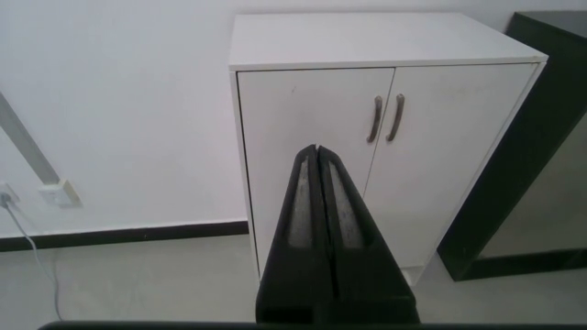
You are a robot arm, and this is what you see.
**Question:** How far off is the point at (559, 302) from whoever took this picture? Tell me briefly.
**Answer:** The depth at the point at (559, 302) is 99.9 centimetres.

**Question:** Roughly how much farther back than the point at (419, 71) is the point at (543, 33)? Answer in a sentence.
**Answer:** Subtracting the depth of the point at (419, 71) from that of the point at (543, 33) gives 16.6 centimetres.

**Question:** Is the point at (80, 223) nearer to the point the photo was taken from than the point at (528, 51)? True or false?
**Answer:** false

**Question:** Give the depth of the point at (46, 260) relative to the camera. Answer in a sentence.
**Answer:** Relative to the camera, the point at (46, 260) sits at a depth of 101.9 centimetres.

